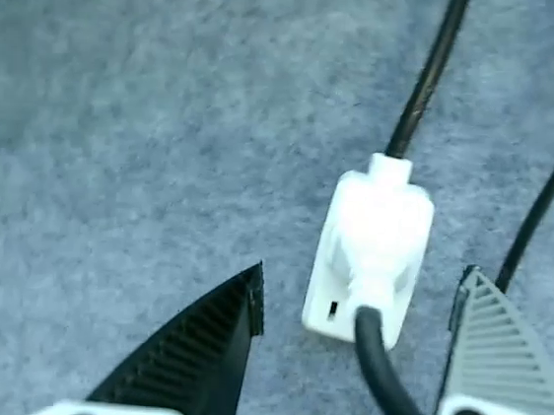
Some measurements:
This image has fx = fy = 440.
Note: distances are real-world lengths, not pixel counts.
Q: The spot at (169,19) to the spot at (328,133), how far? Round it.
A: roughly 0.06 m
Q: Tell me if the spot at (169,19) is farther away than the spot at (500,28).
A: yes
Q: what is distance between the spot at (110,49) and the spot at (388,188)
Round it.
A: roughly 0.10 m
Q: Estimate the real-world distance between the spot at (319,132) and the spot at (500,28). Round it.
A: roughly 0.06 m
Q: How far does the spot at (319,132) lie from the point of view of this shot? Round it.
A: roughly 0.14 m
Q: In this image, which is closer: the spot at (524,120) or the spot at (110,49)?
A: the spot at (524,120)
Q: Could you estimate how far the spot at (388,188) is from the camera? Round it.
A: roughly 0.12 m
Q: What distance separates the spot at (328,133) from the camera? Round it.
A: roughly 0.14 m
